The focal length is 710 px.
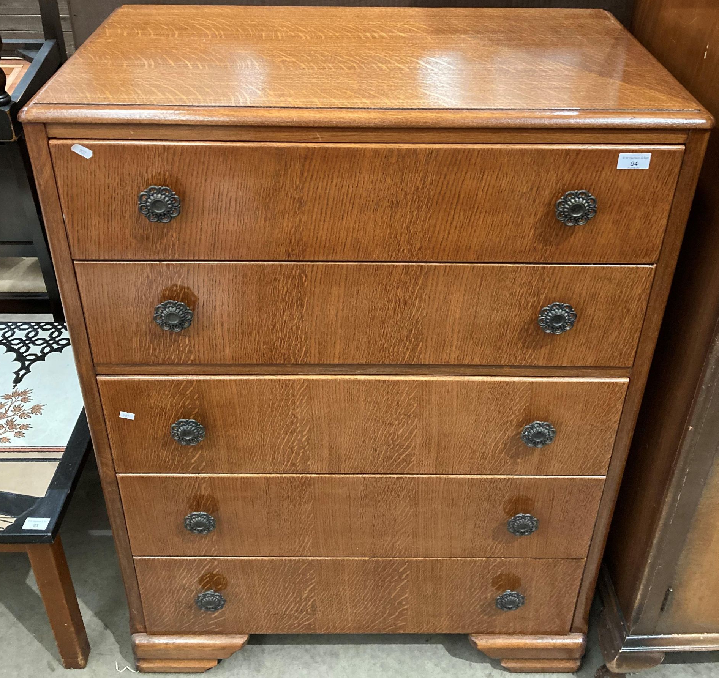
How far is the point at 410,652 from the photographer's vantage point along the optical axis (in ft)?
4.60

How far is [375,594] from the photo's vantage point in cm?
127

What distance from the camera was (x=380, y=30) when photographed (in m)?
1.08

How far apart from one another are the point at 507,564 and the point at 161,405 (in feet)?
2.11

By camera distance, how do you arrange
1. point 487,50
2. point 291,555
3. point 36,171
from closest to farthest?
point 36,171
point 487,50
point 291,555

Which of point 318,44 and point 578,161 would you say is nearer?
point 578,161

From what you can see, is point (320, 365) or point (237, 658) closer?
point (320, 365)

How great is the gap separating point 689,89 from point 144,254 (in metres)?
0.77

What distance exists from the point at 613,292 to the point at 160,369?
2.06 ft

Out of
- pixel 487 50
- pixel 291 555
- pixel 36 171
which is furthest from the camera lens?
pixel 291 555

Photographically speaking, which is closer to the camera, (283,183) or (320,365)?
(283,183)

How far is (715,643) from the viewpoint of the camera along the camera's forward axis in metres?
1.28

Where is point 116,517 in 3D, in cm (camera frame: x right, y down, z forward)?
(-39, 29, 115)

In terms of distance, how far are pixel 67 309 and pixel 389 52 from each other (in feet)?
1.85

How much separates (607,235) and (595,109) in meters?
0.16

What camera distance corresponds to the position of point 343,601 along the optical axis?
128cm

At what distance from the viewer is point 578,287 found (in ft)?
3.07

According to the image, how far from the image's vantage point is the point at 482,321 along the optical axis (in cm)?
96

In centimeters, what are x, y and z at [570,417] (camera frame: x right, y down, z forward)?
(31, 12, 105)

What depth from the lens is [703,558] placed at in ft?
3.88

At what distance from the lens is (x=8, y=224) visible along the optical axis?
1.79 metres

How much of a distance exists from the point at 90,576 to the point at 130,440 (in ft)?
2.04

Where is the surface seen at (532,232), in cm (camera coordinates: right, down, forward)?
(22, -13, 89)
